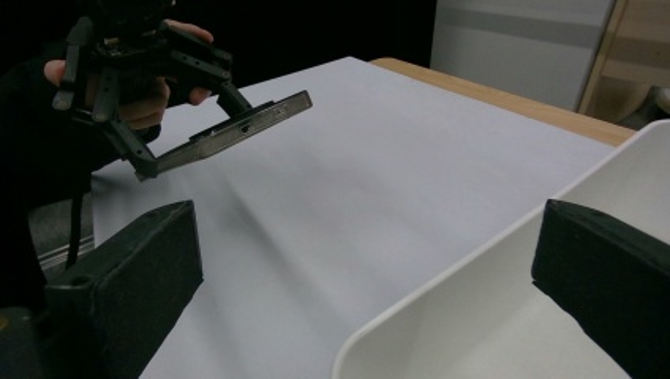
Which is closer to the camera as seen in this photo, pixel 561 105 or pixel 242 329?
pixel 242 329

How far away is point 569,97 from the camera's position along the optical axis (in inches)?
52.85

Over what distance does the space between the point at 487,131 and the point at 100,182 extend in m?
0.469

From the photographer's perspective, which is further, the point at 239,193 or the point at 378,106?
the point at 378,106

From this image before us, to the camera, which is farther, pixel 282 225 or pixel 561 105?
pixel 561 105

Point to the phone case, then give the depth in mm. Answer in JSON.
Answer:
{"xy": [229, 130], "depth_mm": 171}

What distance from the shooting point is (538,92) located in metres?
1.434

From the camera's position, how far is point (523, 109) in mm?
486

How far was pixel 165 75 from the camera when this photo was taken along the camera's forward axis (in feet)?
0.887

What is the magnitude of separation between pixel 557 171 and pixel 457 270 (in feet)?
0.882

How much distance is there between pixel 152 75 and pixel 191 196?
0.453ft

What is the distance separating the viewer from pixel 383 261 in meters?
0.270

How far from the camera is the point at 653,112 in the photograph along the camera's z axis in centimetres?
152.3

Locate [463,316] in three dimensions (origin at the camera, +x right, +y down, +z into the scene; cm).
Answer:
(6.5, 6.3, 17.1)

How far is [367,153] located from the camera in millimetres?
403

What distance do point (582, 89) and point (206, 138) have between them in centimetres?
156.2

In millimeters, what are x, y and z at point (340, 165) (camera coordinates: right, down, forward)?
(8, -29, 390)

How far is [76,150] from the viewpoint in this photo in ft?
1.096
